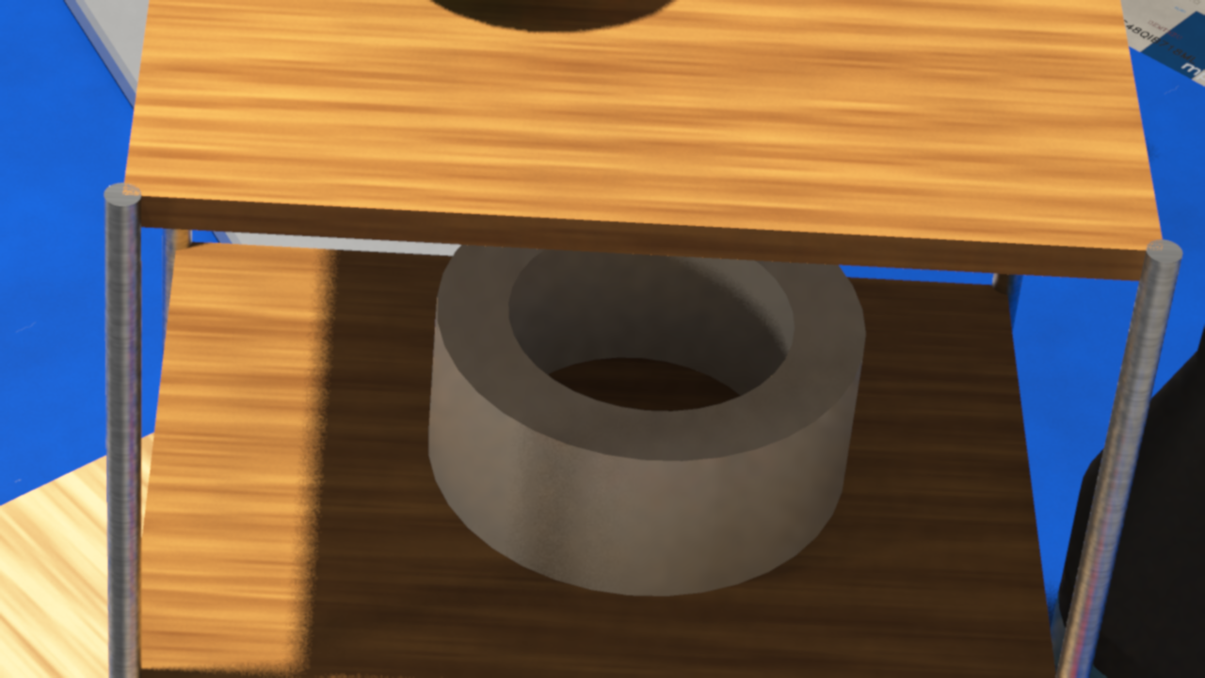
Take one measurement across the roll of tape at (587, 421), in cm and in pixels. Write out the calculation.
True size ≈ 11.1 cm
Opposite edges: (430, 413), (850, 436)
Apparent size = √((850 - 430)² + (436 - 413)²) = 421 px
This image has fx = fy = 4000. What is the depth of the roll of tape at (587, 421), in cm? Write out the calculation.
Distance = focal length × true size / apparent size = 4000 × 11.1 / 421 = 105.5 cm
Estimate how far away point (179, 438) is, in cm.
108.0
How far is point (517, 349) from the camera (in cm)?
104.5
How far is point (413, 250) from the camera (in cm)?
139.0
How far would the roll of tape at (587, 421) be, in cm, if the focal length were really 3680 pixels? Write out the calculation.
Distance = focal length × true size / apparent size = 3680 × 11.1 / 421 = 97.0 cm
